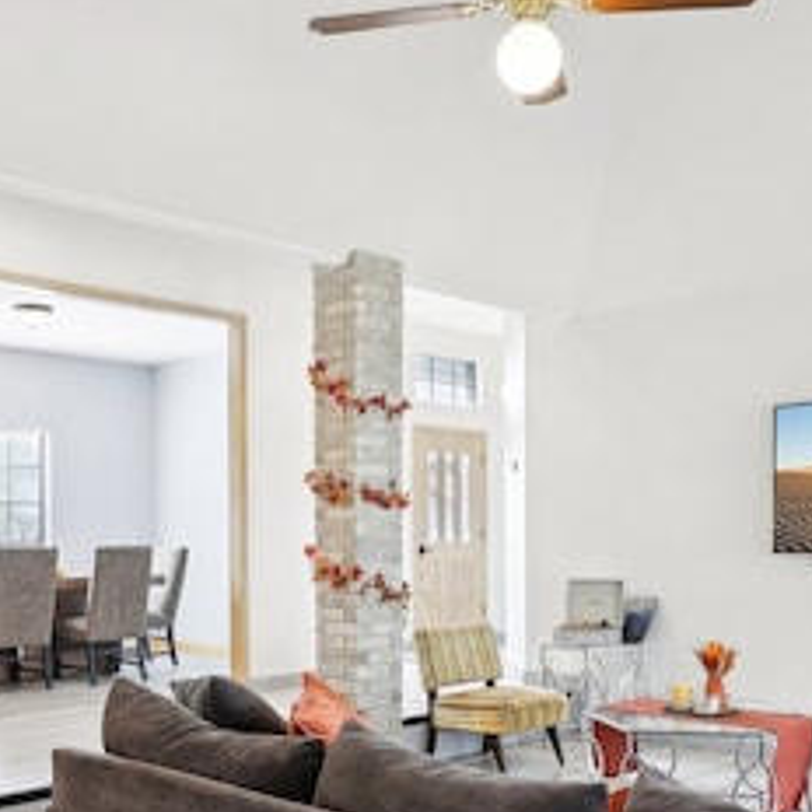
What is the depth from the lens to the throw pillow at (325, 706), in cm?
319.7
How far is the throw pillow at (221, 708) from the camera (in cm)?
312.5
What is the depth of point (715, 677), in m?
4.70
